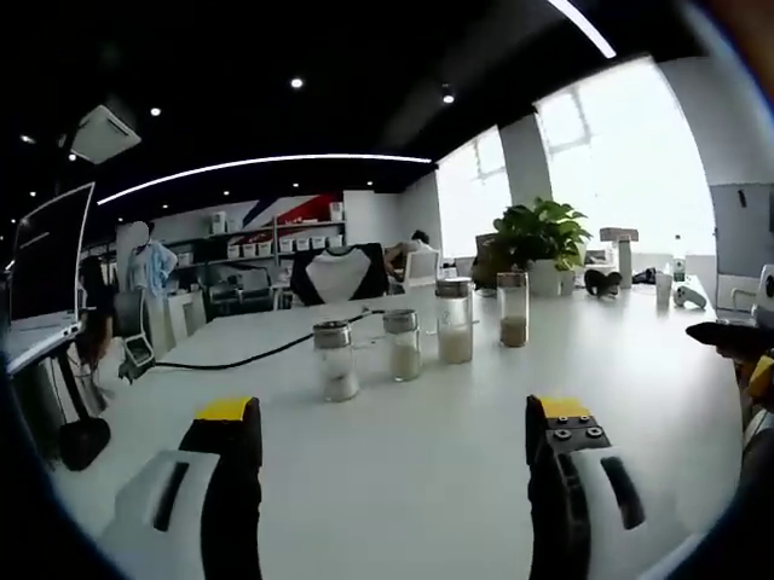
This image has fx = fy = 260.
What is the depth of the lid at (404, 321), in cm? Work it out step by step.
Physical size: about 4.2 cm
Endpoints: (383, 321), (417, 321)
Apparent size = 417 - 383 = 34 px
Distance = focal length * physical size / apparent size = 260 * 4.2 / 34 = 32.1 cm
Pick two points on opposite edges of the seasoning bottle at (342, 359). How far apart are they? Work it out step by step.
Physical size: about 3.8 cm
Endpoints: (320, 363), (354, 358)
Apparent size = sqrt((354 - 320)^2 + (363 - 358)^2) = 34 px
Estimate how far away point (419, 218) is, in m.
4.912
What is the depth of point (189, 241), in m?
3.793
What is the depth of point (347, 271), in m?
1.165
